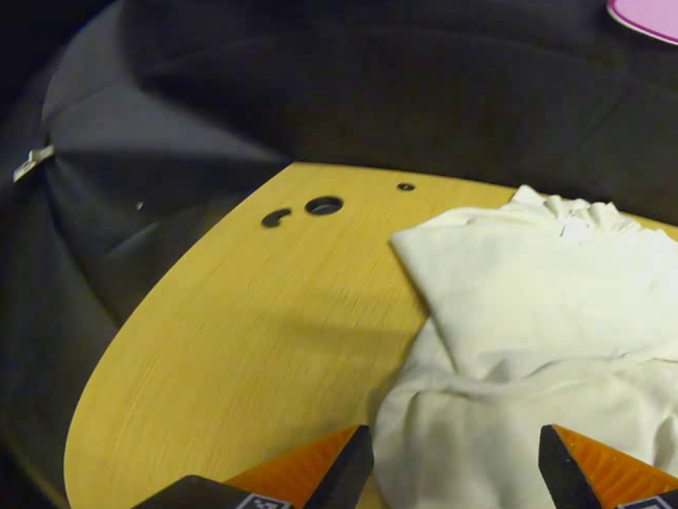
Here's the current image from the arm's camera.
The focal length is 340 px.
- the pale wooden table located at (x=244, y=340) distance from viewpoint: 29.6 cm
- the white garment located at (x=587, y=362) range from camera: 19.9 cm
- closer: the surface at (x=391, y=414) or the surface at (x=439, y=227): the surface at (x=391, y=414)
- sensor-to-surface at (x=519, y=93) distance: 30.4 cm
- the surface at (x=218, y=310) camera depth: 33.9 cm
